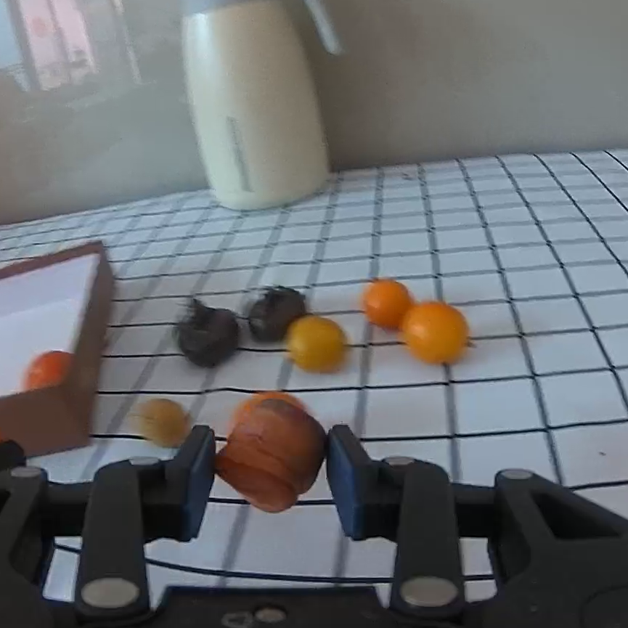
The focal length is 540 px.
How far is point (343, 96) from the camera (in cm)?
58.6
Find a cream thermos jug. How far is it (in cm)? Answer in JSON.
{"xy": [250, 80], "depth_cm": 48.8}
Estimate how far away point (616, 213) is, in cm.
40.2
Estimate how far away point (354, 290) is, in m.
0.381
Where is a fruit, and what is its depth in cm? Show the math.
Position in the image: (435, 329)
Edges: (402, 332), (467, 332)
Span in the image = 467 - 402 = 65 px
Actual span ~ 3.6 cm
Distance = focal length * actual span / span in the image = 540 * 3.6 / 65 = 29.9 cm
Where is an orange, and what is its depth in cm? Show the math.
Position in the image: (387, 300)
Edges: (373, 323), (397, 281)
Span in the image = sqrt((397 - 373)**2 + (323 - 281)**2) = 48 px
Actual span ~ 2.9 cm
Distance = focal length * actual span / span in the image = 540 * 2.9 / 48 = 32.6 cm
